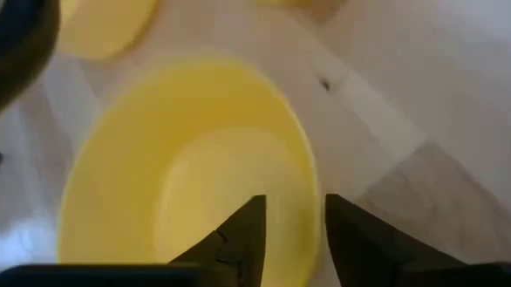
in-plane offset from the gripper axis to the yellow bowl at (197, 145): 50 mm to the left; 12 mm up.
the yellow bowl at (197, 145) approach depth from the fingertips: 46 mm.
